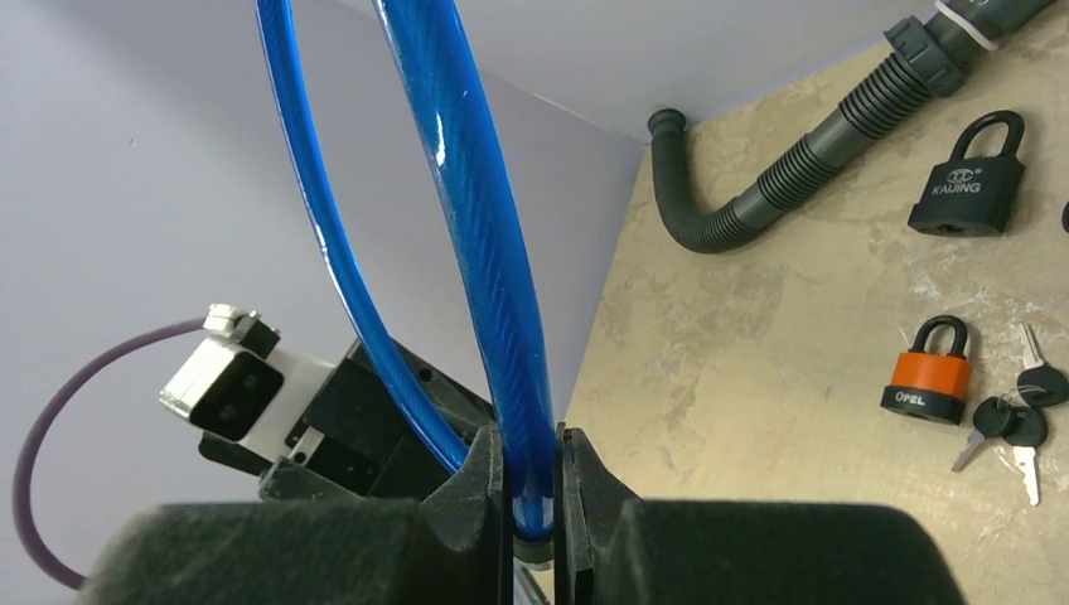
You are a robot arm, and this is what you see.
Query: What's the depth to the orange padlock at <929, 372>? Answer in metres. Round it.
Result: around 0.36 metres
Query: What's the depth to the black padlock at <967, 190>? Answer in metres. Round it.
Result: around 0.36 metres
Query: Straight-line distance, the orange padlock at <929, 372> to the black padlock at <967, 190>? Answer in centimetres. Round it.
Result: around 13 centimetres
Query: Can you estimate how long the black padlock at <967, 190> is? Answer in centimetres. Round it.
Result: around 9 centimetres
